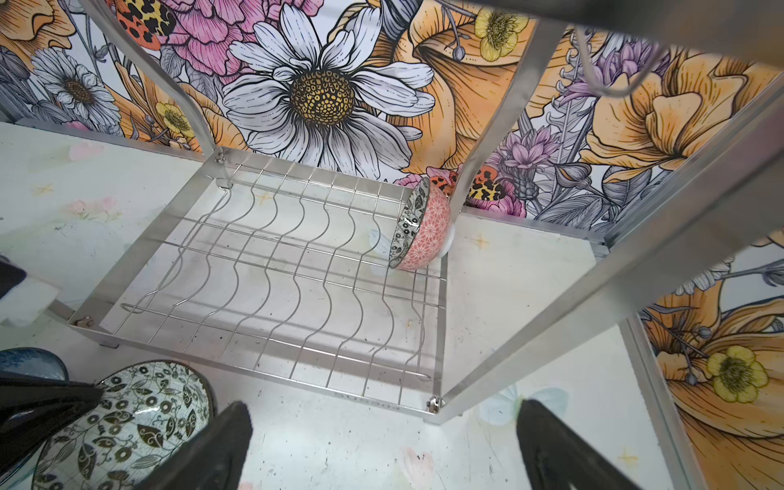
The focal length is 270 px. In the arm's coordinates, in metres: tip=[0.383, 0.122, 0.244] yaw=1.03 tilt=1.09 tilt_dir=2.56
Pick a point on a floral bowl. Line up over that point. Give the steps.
Floral bowl: pixel (420, 237)
Where the gripper would land: (360, 452)
Gap right in the image ≈ 0.054 m
Gap up in the image ≈ 0.180 m
Image right, in the arm's axes = (cos(yaw), sin(yaw)) = (cos(1.03), sin(1.03)) = (0.515, 0.857)
Image up, in the arm's axes = (-sin(yaw), cos(yaw)) = (-0.857, 0.515)
Move = gap right * image right + gap up * image up = 0.054 * (0.515, 0.857) + 0.180 * (-0.857, 0.515) = (-0.126, 0.139) m
New position = tip + move = (0.383, 0.122) + (-0.126, 0.139) = (0.257, 0.261) m
Length of the move = sqrt((-0.126)^2 + 0.139^2) = 0.188 m
Lined up already (within 0.02 m)? 0.188 >= 0.02, so no
